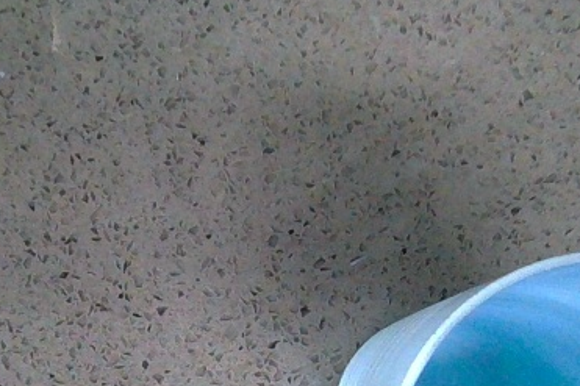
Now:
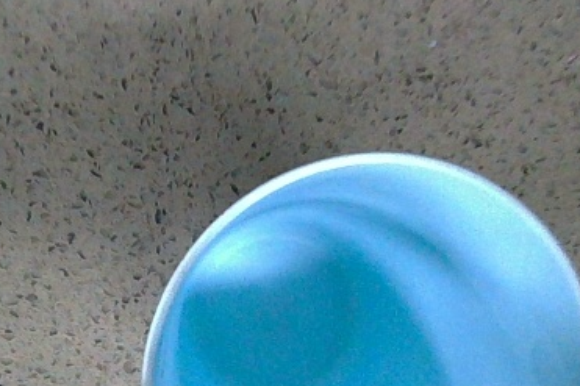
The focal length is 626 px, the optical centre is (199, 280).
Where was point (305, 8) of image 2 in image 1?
out of view
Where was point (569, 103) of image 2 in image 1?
out of view
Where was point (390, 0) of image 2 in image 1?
out of view
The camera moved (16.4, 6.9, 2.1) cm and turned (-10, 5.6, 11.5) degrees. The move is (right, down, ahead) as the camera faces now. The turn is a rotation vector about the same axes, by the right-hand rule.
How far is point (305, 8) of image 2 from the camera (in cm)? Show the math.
Same point in image 1: out of view, so can't triangulate
Estimated depth ≈ 17.9 cm
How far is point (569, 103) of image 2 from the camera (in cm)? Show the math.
Same point in image 1: out of view, so can't triangulate
Estimated depth ≈ 18.8 cm
